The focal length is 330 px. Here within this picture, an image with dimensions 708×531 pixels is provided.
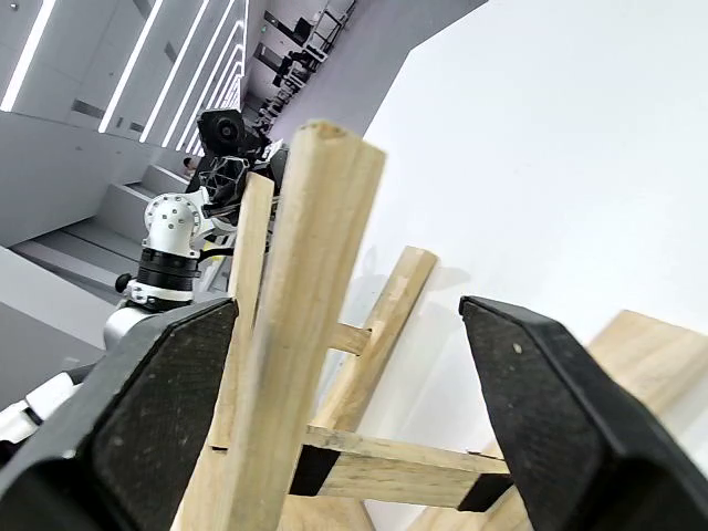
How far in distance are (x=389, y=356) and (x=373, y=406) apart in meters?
0.051

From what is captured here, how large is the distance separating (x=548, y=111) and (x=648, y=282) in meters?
0.199

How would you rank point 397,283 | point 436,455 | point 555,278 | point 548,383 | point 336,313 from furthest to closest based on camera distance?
1. point 397,283
2. point 555,278
3. point 436,455
4. point 336,313
5. point 548,383

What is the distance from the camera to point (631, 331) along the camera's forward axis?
0.154 m

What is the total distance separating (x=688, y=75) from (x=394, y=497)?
30.5 centimetres

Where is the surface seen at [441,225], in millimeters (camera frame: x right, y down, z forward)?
(97, -65, 358)

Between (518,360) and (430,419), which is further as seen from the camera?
(430,419)

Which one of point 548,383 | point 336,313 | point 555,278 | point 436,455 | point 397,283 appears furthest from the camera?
point 397,283

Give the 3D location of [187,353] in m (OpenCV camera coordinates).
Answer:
(-0.035, 0.014, 0.072)

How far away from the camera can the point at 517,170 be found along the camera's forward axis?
298 mm

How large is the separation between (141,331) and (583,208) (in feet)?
0.859

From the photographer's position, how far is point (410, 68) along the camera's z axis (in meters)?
0.662

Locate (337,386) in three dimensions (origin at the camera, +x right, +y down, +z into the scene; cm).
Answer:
(-1.4, 10.8, 35.9)

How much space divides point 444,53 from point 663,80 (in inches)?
16.24

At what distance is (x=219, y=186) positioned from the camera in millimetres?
351

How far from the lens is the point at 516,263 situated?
25.4cm

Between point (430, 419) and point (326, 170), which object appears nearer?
point (326, 170)

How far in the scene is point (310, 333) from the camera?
0.088m

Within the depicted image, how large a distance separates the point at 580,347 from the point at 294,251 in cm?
6.3

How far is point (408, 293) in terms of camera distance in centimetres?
33.4

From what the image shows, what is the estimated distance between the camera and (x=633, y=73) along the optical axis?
241 millimetres

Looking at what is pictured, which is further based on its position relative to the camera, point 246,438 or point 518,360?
point 246,438

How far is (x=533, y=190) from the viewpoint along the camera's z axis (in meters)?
0.272
